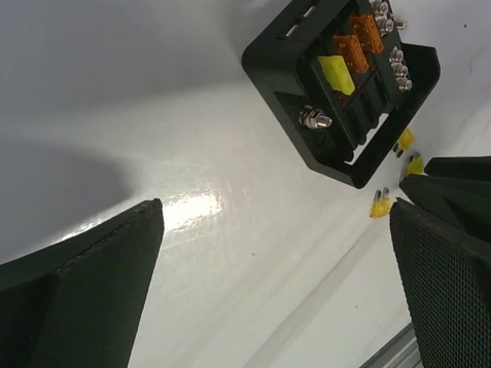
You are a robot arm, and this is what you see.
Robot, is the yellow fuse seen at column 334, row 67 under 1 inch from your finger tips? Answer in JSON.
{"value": false}
